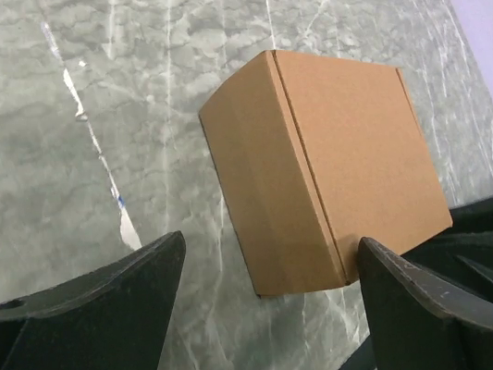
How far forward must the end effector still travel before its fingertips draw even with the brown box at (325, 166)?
1.1 inches.
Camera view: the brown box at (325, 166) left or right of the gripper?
Right.
